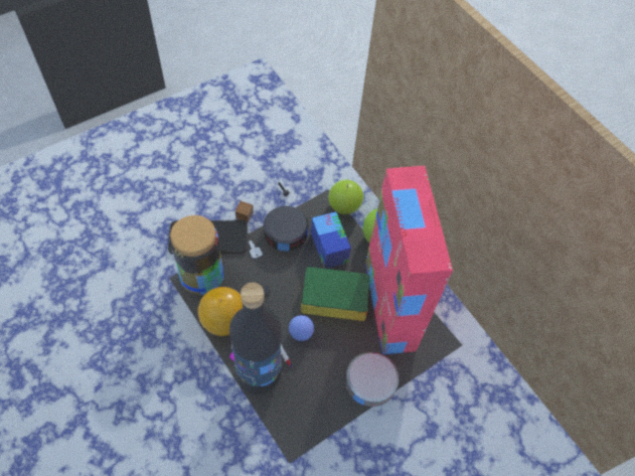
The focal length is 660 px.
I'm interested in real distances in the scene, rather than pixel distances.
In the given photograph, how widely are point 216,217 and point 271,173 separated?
15.2 centimetres

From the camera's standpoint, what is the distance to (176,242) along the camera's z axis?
1.076 m

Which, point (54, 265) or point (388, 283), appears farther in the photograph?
point (54, 265)

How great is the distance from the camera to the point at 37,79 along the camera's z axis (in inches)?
104.99

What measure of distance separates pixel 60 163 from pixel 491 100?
0.903 m

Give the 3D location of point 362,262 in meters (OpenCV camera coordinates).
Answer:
(0.083, 0.046, 1.248)

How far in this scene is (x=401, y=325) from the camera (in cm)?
105.5

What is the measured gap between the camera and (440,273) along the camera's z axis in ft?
3.007

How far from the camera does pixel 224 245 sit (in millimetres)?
1244

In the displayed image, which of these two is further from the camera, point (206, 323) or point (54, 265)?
point (54, 265)

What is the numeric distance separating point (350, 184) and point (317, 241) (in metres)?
0.129

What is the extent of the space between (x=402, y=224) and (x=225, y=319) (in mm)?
352

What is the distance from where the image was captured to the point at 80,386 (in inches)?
43.26

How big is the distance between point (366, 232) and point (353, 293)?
0.129 meters

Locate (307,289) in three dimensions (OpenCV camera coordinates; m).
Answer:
(-0.018, 0.091, 1.168)

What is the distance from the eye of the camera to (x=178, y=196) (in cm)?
130.9

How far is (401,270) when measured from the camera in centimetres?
95.5

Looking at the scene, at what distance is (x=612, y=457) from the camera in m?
1.614

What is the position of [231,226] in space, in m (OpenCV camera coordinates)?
(-0.166, -0.023, 1.268)

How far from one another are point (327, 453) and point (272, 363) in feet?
0.597
